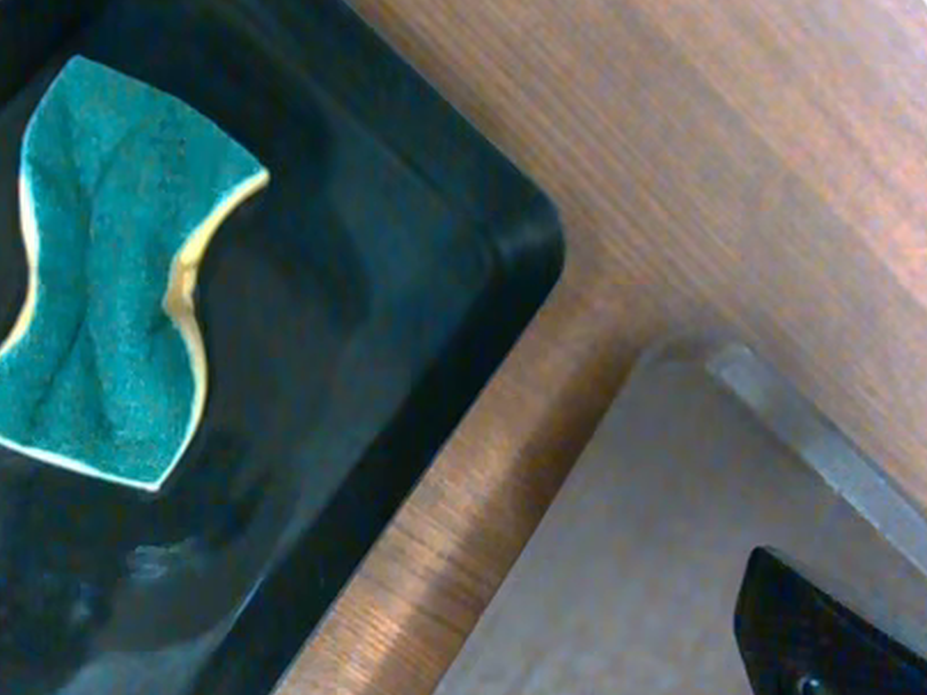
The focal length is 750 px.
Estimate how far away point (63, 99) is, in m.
0.221
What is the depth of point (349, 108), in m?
0.281
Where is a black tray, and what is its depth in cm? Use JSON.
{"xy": [382, 269], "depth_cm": 28.2}
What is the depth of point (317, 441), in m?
0.269
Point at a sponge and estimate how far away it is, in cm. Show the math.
Pixel: (86, 397)
Endpoints: (54, 464), (169, 96)
Span in the image = √((169 - 54)² + (464 - 96)²) = 386 px
Real span ≈ 11.6 cm
Distance from the camera = focal length · real span / span in the image = 750 · 11.6 / 386 = 22.5 cm
